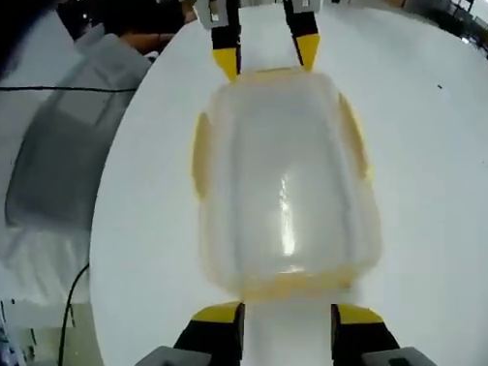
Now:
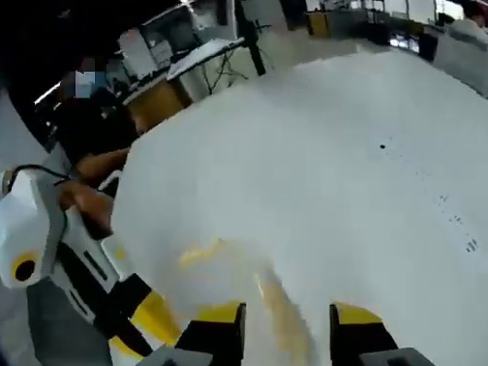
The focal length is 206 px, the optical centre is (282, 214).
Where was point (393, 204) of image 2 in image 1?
[441, 128]
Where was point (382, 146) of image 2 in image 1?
[439, 86]
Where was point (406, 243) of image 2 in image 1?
[447, 159]
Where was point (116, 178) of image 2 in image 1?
[152, 59]
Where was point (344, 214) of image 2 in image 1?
[400, 113]
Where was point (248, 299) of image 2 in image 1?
[294, 146]
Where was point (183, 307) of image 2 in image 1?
[212, 145]
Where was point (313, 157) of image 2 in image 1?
[378, 67]
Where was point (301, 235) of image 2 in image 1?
[360, 111]
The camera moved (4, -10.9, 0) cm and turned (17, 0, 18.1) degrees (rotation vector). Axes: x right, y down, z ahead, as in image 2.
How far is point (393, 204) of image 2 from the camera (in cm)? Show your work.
In image 1: (441, 128)
Lens distortion: too large to triangulate
Depth ~ 24.7 cm
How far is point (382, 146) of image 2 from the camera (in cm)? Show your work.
In image 1: (439, 86)
Lens distortion: too large to triangulate
Depth ~ 30.3 cm
